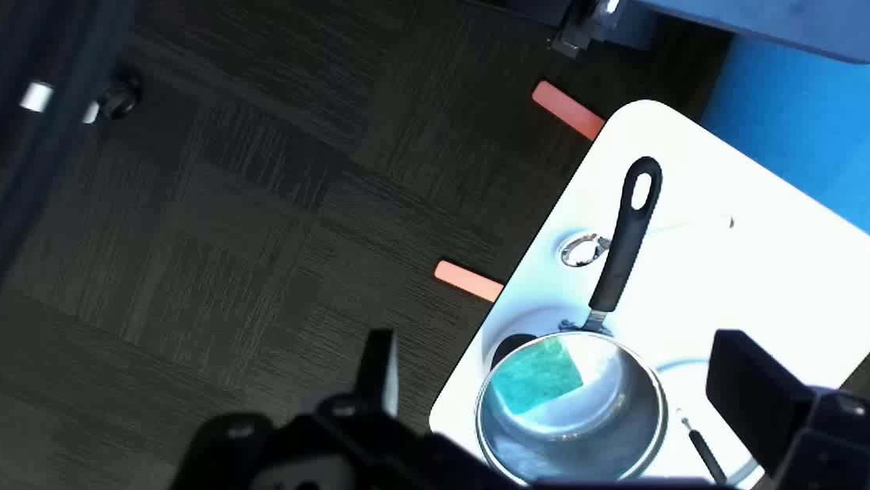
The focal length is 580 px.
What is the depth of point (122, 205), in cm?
120.3
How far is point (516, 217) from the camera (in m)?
1.19
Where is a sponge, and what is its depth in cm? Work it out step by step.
Position in the image: (538, 376)
Opposite edges: (497, 394), (571, 357)
Span in the image = √((571 − 497)² + (394 − 357)²) = 83 px
Physical span ≈ 8.7 cm
Distance = focal length × physical span ÷ span in the image = 580 × 8.7 ÷ 83 = 60.8 cm
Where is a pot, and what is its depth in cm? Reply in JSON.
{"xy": [620, 437], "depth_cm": 58.3}
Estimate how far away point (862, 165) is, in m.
0.72
